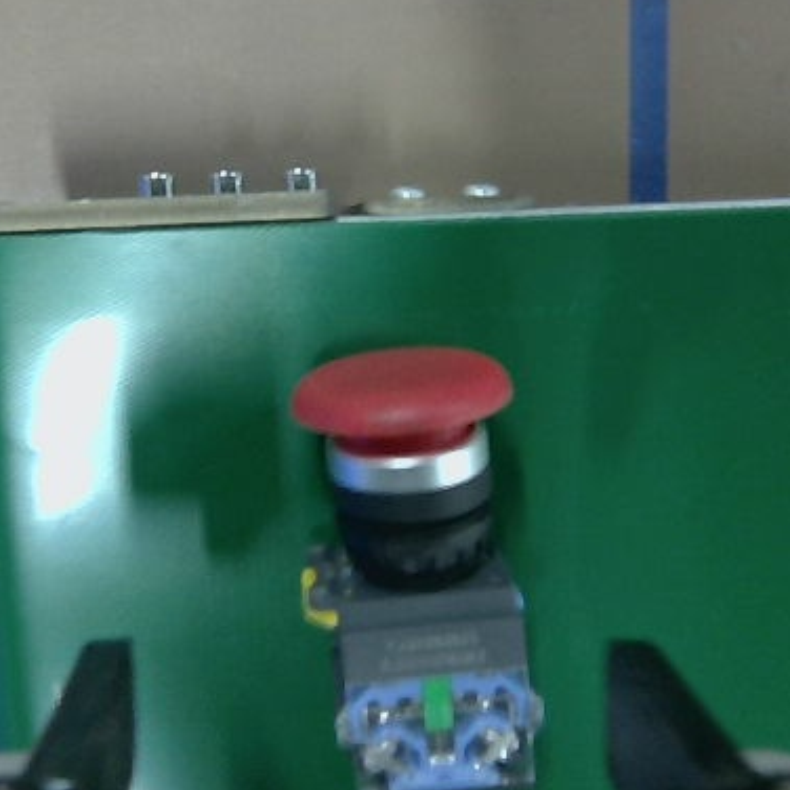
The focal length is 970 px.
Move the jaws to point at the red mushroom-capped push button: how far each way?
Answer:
right by 0.5 centimeters, then up by 3.8 centimeters
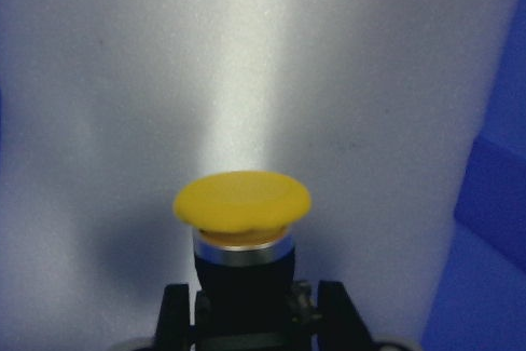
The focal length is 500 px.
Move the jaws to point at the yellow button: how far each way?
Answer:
left by 0.6 centimeters, then up by 4.0 centimeters
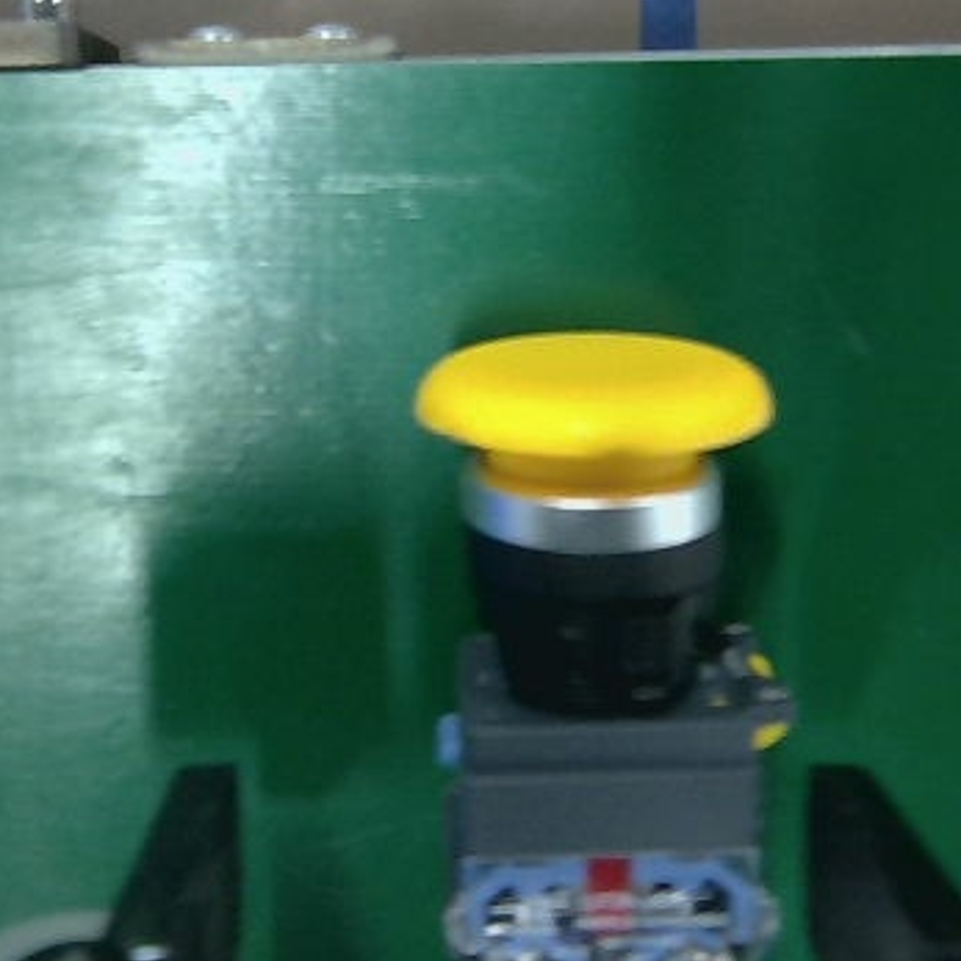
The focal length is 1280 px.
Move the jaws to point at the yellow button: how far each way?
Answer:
right by 0.8 centimeters, then up by 5.3 centimeters
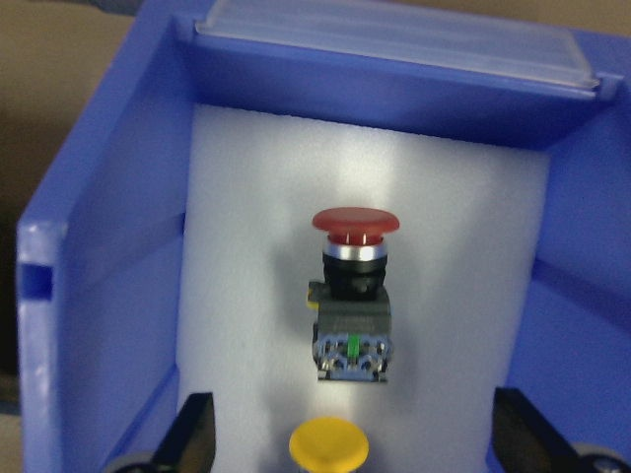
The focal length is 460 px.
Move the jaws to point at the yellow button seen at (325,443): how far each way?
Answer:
left by 0.8 centimeters, then down by 5.3 centimeters
